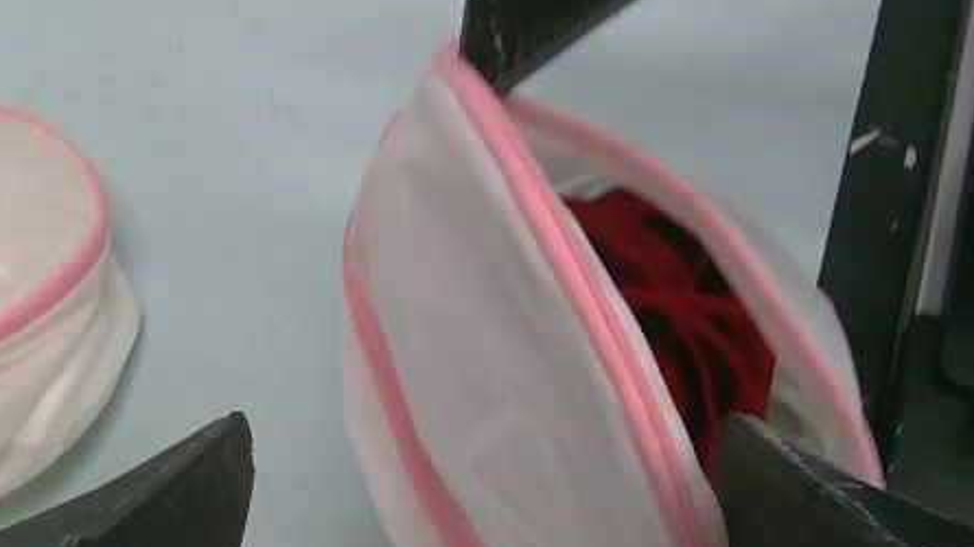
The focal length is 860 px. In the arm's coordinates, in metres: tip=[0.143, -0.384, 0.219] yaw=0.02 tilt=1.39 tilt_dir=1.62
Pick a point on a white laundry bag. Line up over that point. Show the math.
White laundry bag: at (462, 355)
Where the gripper would land: (501, 483)
Offset right in the image ≈ -0.006 m
Offset up in the image ≈ 0.022 m
Image right, in the arm's axes = (cos(yaw), sin(yaw)) = (cos(0.02), sin(0.02)) = (1.000, 0.020)
Image up, in the arm's axes = (-sin(yaw), cos(yaw)) = (-0.020, 1.000)
Move = offset right × image right + offset up × image up = -0.006 × (1.000, 0.020) + 0.022 × (-0.020, 1.000) = (-0.006, 0.022) m
Target = tip + move = (0.143, -0.384) + (-0.006, 0.022) = (0.137, -0.362) m
Distance to move = √((-0.006)² + 0.022²) = 0.023 m
Already lined up (within 0.02 m)? 0.023 ≥ 0.02, so no
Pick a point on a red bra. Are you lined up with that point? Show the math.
Red bra: at (670, 322)
Where the gripper would land: (501, 483)
Offset right in the image ≈ 0.038 m
Offset up in the image ≈ 0.047 m
Image right, in the arm's axes = (cos(yaw), sin(yaw)) = (cos(0.02), sin(0.02)) = (1.000, 0.020)
Image up, in the arm's axes = (-sin(yaw), cos(yaw)) = (-0.020, 1.000)
Move = offset right × image right + offset up × image up = 0.038 × (1.000, 0.020) + 0.047 × (-0.020, 1.000) = (0.037, 0.048) m
Target = tip + move = (0.143, -0.384) + (0.037, 0.048) = (0.180, -0.336) m
Distance to move = √(0.037² + 0.048²) = 0.061 m
Lined up (within 0.02 m)? 0.061 ≥ 0.02, so no
